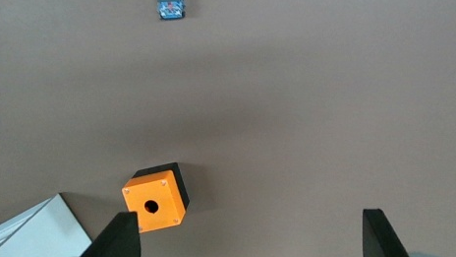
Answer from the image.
Planning a pinch grasp on the orange box at x=154, y=198: how wide is it? Reply in plain English. -> The true width of the orange box at x=154, y=198 is 8.2 cm.
Give an estimate of the distance between the orange box at x=154, y=198 and the cabinet at x=43, y=255. Reply in plain English. -> Going straight from the orange box at x=154, y=198 to the cabinet at x=43, y=255 covers 17.3 cm.
Range to the cabinet at x=43, y=255? Reply in plain English. -> The scene depth at the cabinet at x=43, y=255 is 54.5 cm.
